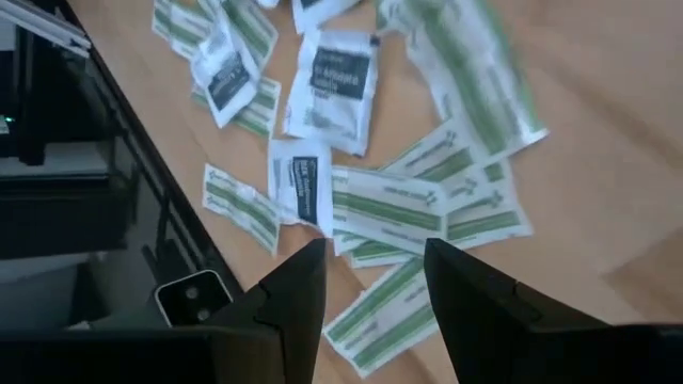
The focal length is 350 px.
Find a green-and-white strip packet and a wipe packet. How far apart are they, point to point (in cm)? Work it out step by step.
Green-and-white strip packet: pixel (387, 321), depth ≈ 17.4 cm
Wipe packet: pixel (335, 79), depth ≈ 17.2 cm
Difference across the image ≈ 12.4 cm
Depth difference = 17.4 - 17.2 = 0.2 cm
Straight-line distance = √(difference across the image² + depth difference²) = √(12.4² + 0.2²) = 12.4 cm
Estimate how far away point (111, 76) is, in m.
0.343
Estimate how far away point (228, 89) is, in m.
0.221
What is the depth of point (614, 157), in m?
0.111
